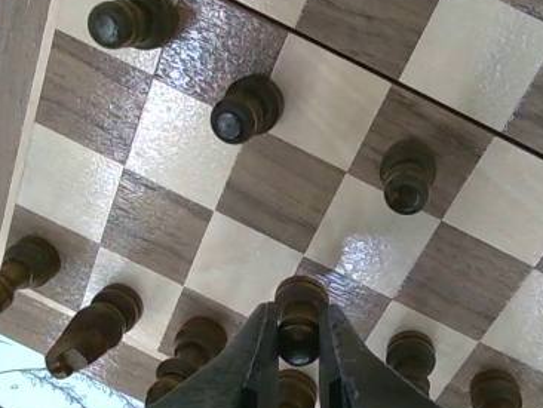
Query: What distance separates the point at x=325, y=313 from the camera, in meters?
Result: 0.13 m.
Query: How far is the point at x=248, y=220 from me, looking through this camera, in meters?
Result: 0.18 m.
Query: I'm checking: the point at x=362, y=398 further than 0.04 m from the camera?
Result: Yes.
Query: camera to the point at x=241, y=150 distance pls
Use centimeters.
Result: 17 cm.
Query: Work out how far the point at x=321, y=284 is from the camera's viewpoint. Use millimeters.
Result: 168 mm.
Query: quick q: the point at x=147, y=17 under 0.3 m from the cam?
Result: Yes.
